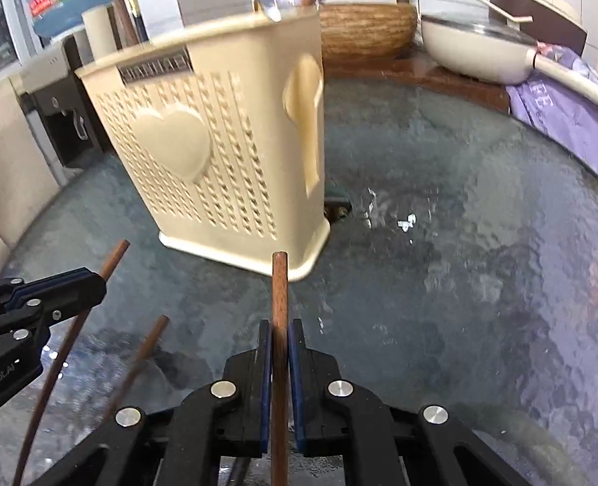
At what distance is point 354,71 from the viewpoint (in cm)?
56.3

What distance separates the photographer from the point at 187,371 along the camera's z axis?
0.163 meters

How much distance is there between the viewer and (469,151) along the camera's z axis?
1.018 feet

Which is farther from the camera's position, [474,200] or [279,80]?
[474,200]

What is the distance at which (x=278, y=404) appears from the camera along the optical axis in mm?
108

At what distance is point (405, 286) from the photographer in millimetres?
193

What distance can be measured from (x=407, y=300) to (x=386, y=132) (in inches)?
9.50

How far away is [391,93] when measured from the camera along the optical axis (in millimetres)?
460

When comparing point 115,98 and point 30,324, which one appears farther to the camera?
point 115,98

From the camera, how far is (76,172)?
81.2cm

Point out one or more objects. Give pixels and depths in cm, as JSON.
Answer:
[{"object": "wooden chopstick", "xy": [279, 286], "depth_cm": 13.9}]

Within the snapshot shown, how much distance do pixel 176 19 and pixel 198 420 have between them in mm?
927

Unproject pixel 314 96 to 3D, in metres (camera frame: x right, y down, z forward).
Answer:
(0.009, -0.078, 0.152)

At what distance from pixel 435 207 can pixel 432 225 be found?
0.025 m

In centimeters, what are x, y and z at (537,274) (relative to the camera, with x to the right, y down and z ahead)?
(18.2, 2.3, 18.3)

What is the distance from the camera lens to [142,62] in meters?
0.118

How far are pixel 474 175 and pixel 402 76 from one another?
14.61 inches

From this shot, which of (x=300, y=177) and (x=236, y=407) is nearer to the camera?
(x=236, y=407)
